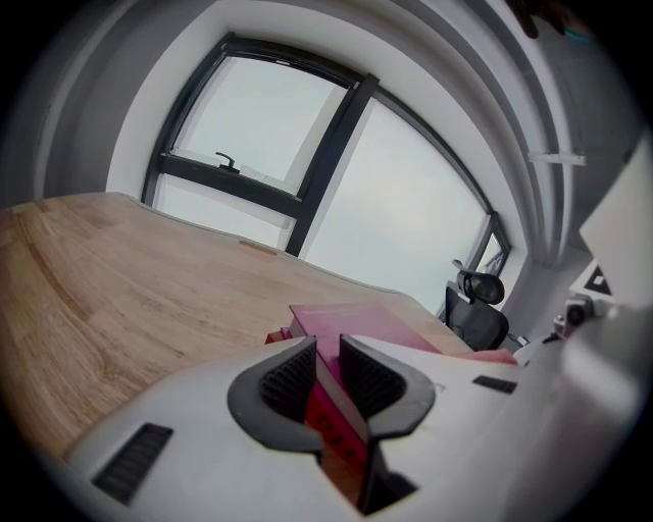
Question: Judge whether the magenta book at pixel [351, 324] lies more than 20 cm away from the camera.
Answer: No

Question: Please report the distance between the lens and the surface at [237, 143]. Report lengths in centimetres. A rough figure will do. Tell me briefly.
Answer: It's roughly 63 cm from the lens.

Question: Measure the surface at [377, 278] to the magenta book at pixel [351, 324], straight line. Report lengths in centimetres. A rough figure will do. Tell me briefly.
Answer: That's roughly 96 cm.

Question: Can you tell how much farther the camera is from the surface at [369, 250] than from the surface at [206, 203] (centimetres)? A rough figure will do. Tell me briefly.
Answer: That's about 29 cm.

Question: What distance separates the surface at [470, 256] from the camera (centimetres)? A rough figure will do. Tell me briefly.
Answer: Depth: 121 cm.

